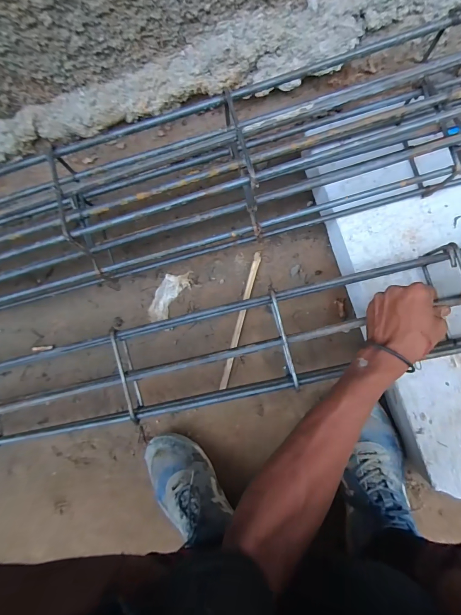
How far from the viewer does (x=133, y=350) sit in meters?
0.574

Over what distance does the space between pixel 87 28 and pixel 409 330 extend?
1.641 feet

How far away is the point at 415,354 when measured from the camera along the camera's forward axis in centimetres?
31.8

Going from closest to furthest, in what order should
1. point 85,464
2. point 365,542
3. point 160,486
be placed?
point 365,542 < point 160,486 < point 85,464

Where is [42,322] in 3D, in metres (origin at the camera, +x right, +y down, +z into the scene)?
(-0.377, 0.030, 0.595)

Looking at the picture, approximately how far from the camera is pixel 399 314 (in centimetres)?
32.8

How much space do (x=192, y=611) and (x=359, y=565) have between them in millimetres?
208

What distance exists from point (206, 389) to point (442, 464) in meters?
0.380

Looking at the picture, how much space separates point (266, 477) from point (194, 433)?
0.937 ft

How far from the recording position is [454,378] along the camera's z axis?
429 millimetres

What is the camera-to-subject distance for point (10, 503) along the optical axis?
23.28 inches

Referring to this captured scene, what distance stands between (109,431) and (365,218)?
60.3cm

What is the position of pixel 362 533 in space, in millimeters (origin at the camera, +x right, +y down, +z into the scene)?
(184, 313, 411)

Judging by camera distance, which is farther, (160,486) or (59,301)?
(59,301)

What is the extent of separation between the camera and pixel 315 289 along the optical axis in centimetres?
40.8

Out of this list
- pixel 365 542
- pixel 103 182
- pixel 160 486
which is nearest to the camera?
pixel 103 182

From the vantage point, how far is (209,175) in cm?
41.1

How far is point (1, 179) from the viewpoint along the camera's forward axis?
0.522 meters

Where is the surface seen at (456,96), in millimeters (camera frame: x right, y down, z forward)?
(282, -263, 369)

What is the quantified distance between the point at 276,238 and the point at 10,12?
1.457ft

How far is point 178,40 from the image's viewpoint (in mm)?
378

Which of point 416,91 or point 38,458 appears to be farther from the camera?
point 38,458

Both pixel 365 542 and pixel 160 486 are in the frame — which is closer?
pixel 365 542
